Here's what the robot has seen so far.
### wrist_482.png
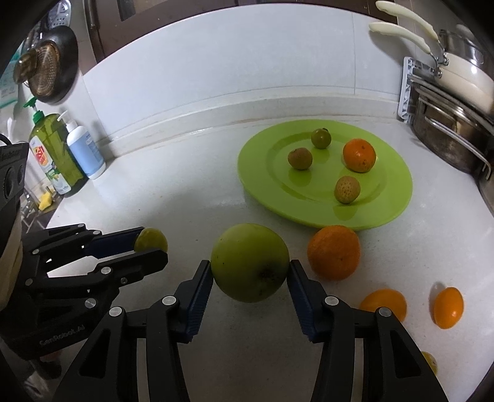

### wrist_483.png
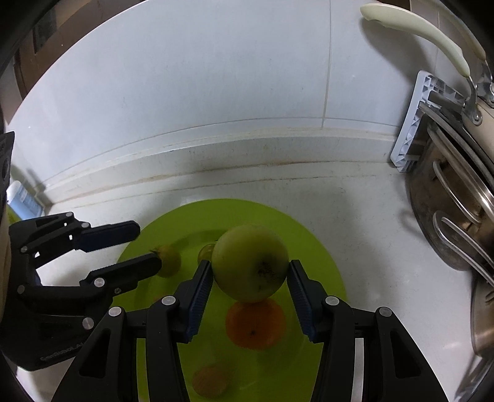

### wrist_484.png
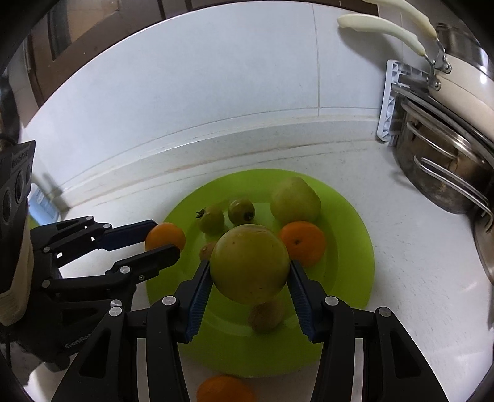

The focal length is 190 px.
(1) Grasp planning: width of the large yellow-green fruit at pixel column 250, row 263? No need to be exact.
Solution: Approx. 4 centimeters.
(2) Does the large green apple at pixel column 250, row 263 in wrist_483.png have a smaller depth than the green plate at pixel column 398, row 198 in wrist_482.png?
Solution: Yes.
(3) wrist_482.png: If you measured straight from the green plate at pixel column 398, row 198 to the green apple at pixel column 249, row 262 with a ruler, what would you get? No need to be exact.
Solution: Approx. 17 centimeters.
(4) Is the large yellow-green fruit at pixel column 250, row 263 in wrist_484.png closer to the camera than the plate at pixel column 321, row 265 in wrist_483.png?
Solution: Yes.
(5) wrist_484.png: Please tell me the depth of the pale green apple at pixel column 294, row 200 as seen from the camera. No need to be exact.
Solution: Approx. 17 centimeters.
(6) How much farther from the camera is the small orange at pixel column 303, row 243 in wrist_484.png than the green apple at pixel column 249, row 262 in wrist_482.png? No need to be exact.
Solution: 5 centimeters.
